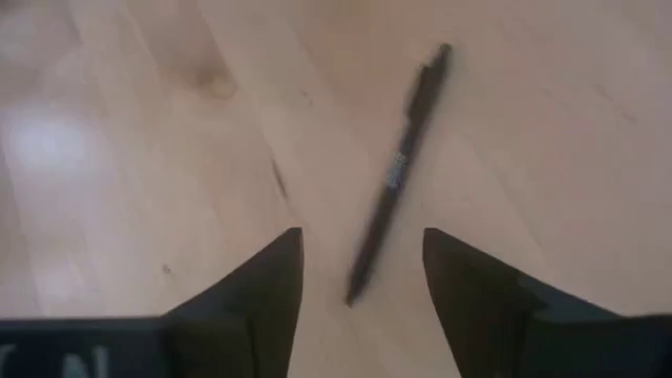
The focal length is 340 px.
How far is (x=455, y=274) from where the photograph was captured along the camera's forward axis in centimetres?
8.3

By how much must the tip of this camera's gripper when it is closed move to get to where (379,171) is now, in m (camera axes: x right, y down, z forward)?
(0.013, -0.027, 0.075)

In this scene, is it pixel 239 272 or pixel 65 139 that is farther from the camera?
pixel 65 139

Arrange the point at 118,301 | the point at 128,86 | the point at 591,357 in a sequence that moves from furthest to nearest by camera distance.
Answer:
1. the point at 128,86
2. the point at 118,301
3. the point at 591,357

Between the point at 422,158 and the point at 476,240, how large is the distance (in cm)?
4.9

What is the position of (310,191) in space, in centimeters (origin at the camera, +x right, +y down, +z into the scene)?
(-1.5, 0.2, 19.1)

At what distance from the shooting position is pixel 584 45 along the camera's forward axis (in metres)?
0.168

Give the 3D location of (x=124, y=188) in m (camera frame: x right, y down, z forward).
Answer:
(-0.140, 0.001, 0.223)

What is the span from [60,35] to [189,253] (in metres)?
0.210

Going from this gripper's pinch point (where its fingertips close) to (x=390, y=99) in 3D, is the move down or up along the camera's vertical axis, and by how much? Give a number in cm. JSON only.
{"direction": "up", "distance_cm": 6.7}

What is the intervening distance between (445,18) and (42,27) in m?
0.306

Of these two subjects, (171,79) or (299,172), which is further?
(171,79)

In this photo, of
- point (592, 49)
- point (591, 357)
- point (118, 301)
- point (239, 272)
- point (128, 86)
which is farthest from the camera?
point (128, 86)

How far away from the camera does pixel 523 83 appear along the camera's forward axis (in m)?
0.173

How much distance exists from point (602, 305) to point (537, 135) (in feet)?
0.269

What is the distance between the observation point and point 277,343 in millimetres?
71

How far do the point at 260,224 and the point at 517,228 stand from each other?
5.28 inches

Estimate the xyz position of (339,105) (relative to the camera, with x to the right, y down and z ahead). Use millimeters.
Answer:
(2, -47, 195)

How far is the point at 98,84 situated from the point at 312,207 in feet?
0.617

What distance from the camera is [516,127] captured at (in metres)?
0.170

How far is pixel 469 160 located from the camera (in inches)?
6.82

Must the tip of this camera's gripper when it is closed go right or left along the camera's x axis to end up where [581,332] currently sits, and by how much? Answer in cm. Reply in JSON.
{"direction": "right", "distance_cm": 2.4}

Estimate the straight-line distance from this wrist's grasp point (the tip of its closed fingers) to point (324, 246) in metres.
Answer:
0.078

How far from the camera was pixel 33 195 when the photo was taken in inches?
9.54

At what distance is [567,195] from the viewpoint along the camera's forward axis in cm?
16.0

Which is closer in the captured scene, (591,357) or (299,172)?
(591,357)

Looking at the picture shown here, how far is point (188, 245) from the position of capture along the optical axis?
205 mm
